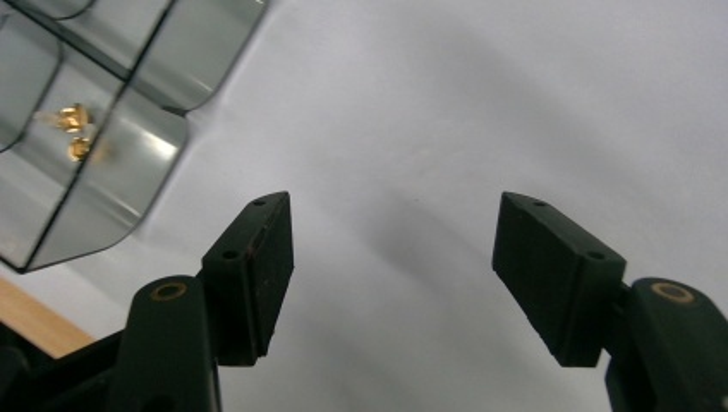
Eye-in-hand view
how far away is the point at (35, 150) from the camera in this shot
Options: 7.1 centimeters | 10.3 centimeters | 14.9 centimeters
14.9 centimeters
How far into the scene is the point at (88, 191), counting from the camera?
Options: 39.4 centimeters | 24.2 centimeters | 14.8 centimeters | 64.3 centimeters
14.8 centimeters
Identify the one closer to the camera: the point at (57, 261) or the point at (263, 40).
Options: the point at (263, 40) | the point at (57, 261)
the point at (57, 261)
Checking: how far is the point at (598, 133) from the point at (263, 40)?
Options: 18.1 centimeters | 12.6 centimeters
12.6 centimeters
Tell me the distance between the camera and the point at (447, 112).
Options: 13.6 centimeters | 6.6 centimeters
13.6 centimeters
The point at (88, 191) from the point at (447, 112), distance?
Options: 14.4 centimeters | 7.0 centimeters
14.4 centimeters
